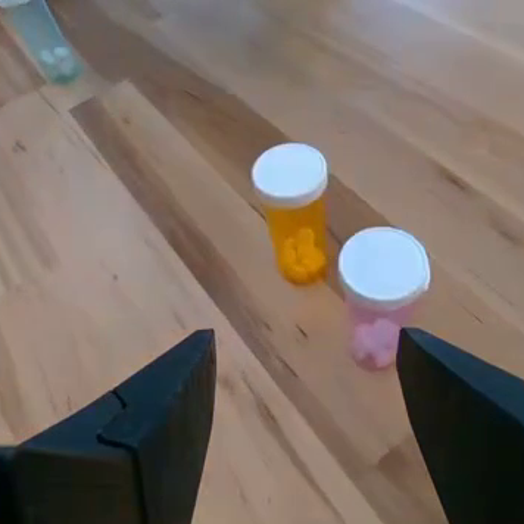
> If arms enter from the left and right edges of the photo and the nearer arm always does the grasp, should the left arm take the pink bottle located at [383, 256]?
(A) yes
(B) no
B
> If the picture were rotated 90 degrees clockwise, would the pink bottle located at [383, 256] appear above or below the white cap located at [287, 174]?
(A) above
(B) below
B
